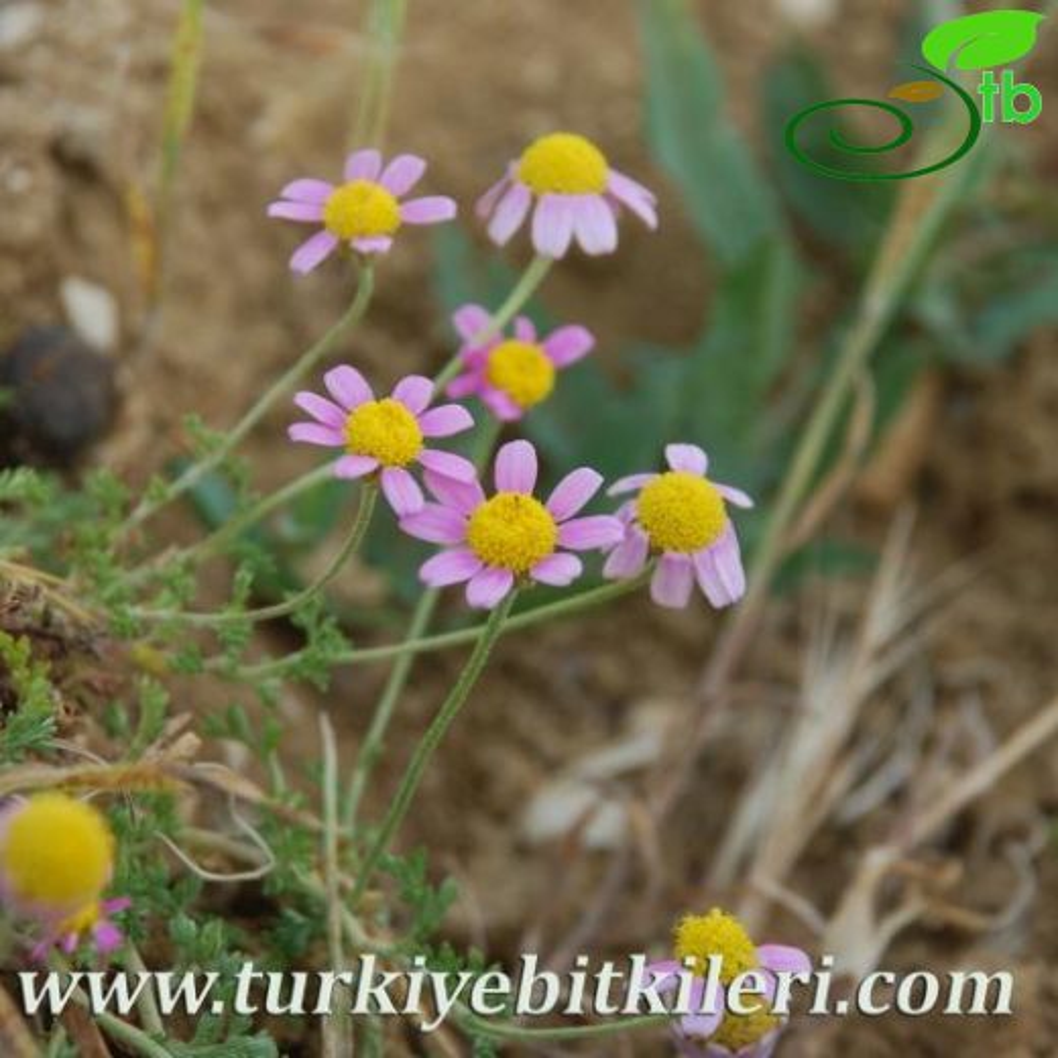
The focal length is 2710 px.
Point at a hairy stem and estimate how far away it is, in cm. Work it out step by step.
Position in the image: (430, 745)
Edge pixels: (353, 904), (515, 591)
Size in pixels = √((515 - 353)² + (904 - 591)²) = 352 px
Actual size ≈ 3.5 cm
Depth = focal length · actual size / size in pixels = 2710 · 3.5 / 352 = 26.9 cm
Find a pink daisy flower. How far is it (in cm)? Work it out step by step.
Position in the image: (509, 530)
Edge pixels: (405, 532), (613, 517)
Size in pixels = √((613 - 405)² + (532 - 517)²) = 209 px
Actual size ≈ 2.1 cm
Depth = focal length · actual size / size in pixels = 2710 · 2.1 / 209 = 27.2 cm
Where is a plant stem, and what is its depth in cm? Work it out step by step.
Position in the image: (405, 658)
Edge pixels: (344, 820), (495, 422)
Size in pixels = √((495 - 344)² + (820 - 422)²) = 426 px
Actual size ≈ 5.1 cm
Depth = focal length · actual size / size in pixels = 2710 · 5.1 / 426 = 32.4 cm
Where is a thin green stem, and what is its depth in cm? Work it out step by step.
Position in the image: (462, 635)
Edge pixels: (243, 676), (641, 586)
Size in pixels = √((641 - 243)² + (676 - 586)²) = 408 px
Actual size ≈ 4.2 cm
Depth = focal length · actual size / size in pixels = 2710 · 4.2 / 408 = 27.9 cm
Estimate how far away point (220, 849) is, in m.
0.312
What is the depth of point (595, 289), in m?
0.451
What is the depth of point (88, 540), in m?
0.309
